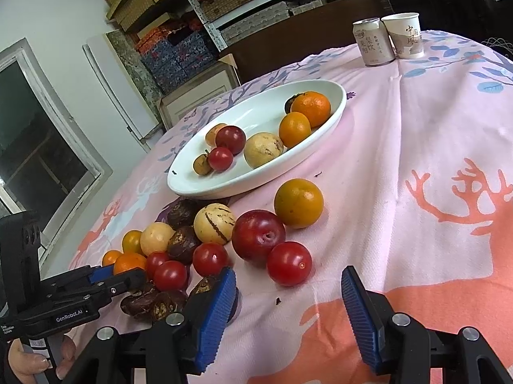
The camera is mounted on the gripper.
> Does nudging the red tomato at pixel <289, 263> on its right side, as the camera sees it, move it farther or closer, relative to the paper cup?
farther
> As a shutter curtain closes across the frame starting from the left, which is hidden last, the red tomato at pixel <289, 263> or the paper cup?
the paper cup
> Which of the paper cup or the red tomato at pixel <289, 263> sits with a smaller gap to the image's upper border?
the paper cup
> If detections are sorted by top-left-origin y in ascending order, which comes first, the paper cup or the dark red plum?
the paper cup
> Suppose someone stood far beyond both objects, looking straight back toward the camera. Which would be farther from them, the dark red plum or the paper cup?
the dark red plum
